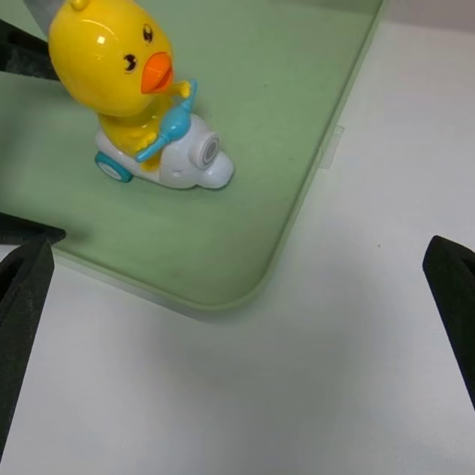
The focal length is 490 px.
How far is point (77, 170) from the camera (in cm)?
33.0
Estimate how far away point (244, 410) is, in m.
0.254
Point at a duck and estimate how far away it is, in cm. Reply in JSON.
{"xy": [109, 43], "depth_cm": 21.4}
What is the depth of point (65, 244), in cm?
31.3
